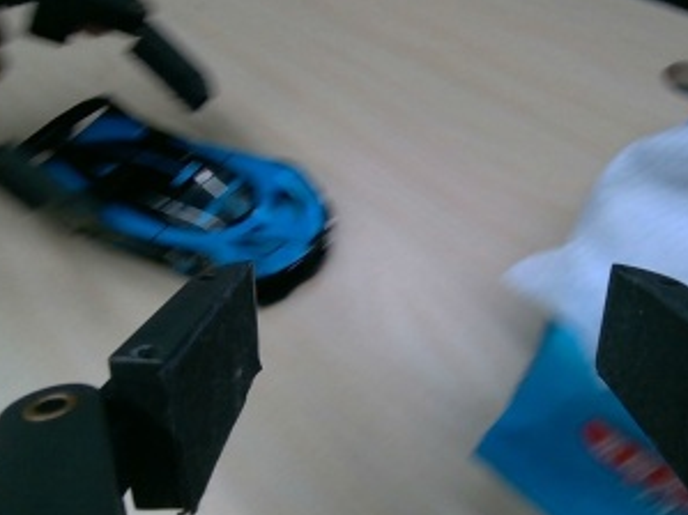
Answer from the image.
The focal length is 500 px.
**From the camera, how far is pixel x=118, y=224 in centimetres? Return JSON.**
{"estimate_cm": 22.4}

**Any idea how far pixel x=118, y=224 is from pixel x=449, y=288 in centimetres? Return JSON.**
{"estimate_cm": 14.6}

**How far away from the viewer does pixel x=449, y=288 sit in centimetres? Return JSON.**
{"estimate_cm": 21.5}

